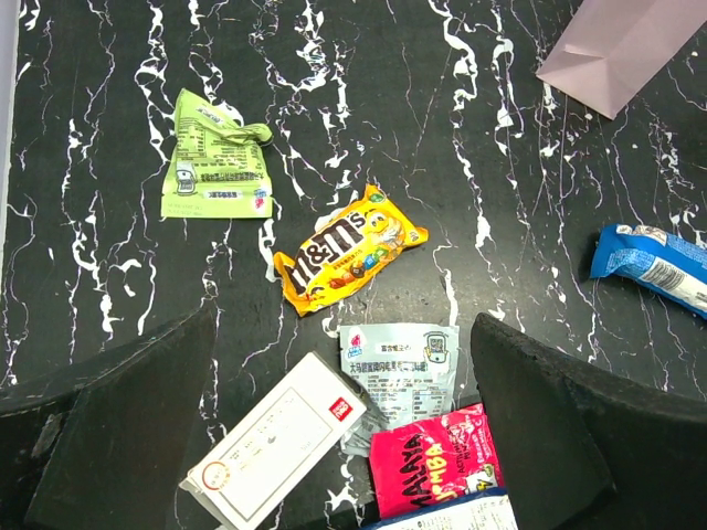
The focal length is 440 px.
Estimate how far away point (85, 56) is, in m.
0.374
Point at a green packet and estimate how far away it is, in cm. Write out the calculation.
Position in the image: (217, 177)
Edge pixels: (216, 216), (218, 108)
Size in the image = sqrt((218 - 216)^2 + (216 - 108)^2) = 108 px
Physical size: about 8.8 cm
Depth = focal length * physical size / size in the image = 440 * 8.8 / 108 = 35.9 cm
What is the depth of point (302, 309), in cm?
32.1
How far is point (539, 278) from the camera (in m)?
0.355
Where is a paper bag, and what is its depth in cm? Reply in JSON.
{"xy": [616, 43], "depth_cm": 33.6}
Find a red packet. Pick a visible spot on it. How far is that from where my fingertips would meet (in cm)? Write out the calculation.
Where the fingertips would meet: pixel (340, 323), depth: about 14.9 cm
Red packet: pixel (433, 460), depth: about 29.8 cm
Ahead = object depth - fingertip depth = 29.8 - 14.9 = 14.9 cm
Right of the fingertips: about 6.3 cm
Down from the fingertips: about 11.5 cm
Distance = sqrt(ahead^2 + right^2 + down^2) = sqrt(14.9^2 + 6.3^2 + 11.5^2) = 19.8 cm
